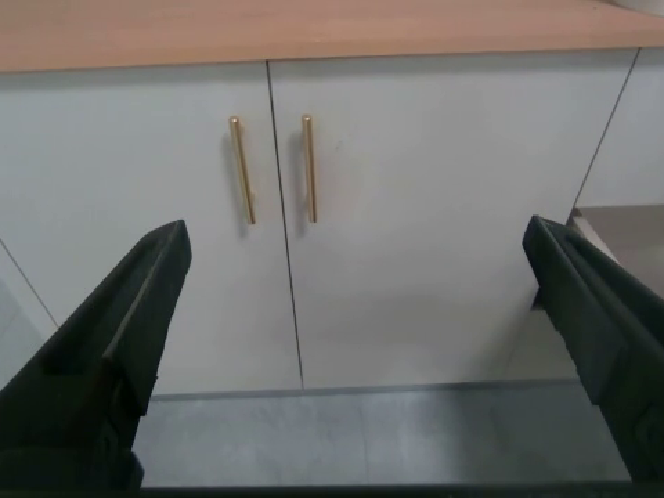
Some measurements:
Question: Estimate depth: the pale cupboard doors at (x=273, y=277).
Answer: ~710 millimetres

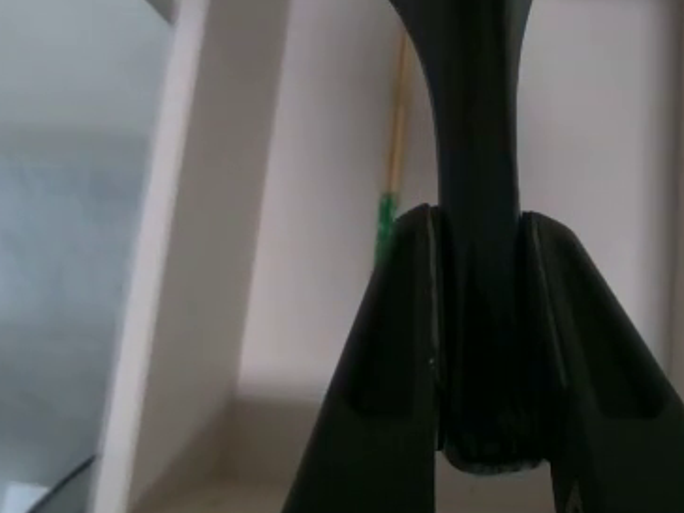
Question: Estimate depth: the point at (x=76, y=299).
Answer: ~1024 millimetres

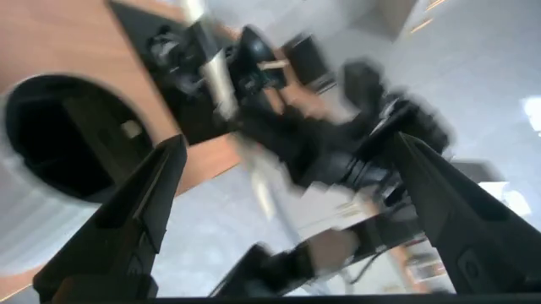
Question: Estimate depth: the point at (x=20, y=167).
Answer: ~206 millimetres

